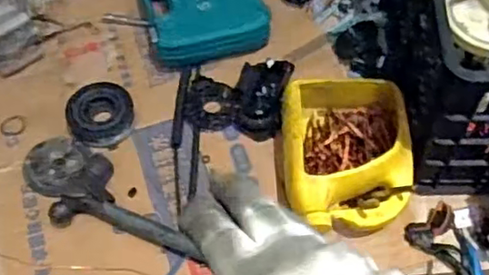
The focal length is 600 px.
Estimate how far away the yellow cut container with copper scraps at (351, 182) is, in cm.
88.3
